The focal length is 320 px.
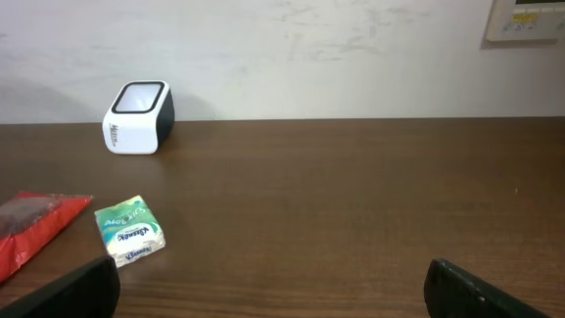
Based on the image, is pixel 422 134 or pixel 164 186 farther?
pixel 422 134

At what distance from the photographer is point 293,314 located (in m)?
0.265

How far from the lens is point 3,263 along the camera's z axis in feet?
0.929

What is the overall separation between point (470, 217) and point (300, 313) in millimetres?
234

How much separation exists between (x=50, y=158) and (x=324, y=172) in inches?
17.78

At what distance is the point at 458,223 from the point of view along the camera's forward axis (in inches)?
14.24

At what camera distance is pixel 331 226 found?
360 millimetres

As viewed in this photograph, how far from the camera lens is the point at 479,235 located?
34.5 cm

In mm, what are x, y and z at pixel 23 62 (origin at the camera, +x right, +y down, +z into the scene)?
(-498, -186, 583)

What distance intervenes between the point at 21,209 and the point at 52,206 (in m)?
0.035

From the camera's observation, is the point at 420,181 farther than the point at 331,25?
No

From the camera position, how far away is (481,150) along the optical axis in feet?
1.673

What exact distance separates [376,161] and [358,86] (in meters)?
0.186

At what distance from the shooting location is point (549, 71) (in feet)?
1.920

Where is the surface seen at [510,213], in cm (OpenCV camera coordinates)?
(26.3, 6.3, 37.4)

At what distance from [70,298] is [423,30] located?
2.020ft

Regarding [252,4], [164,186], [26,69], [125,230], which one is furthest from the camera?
[26,69]

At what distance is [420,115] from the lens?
2.072 ft

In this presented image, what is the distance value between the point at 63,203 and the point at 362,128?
47.6cm

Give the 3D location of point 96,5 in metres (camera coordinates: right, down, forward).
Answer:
(-0.323, -0.267, 0.532)

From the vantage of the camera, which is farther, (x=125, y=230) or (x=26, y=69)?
(x=26, y=69)

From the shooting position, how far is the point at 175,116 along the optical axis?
2.092ft

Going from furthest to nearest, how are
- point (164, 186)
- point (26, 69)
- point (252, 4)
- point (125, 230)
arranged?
point (26, 69), point (252, 4), point (164, 186), point (125, 230)
